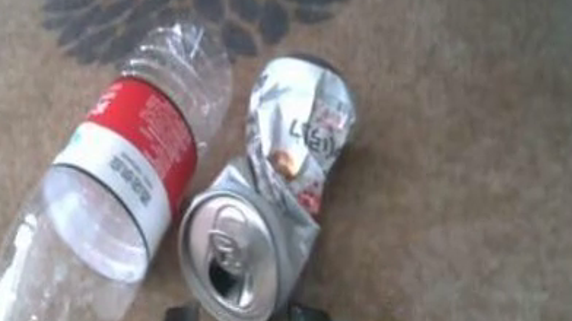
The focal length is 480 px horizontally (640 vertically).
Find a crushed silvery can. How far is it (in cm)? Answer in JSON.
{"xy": [250, 228], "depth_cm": 21.2}
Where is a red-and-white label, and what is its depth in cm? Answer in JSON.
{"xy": [133, 143], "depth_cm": 23.2}
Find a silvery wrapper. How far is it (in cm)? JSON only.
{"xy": [301, 110], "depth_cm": 25.1}
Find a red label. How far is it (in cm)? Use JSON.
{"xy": [133, 110], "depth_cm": 24.1}
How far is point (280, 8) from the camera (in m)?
0.41
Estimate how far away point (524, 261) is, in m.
0.23
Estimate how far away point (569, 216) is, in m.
0.24
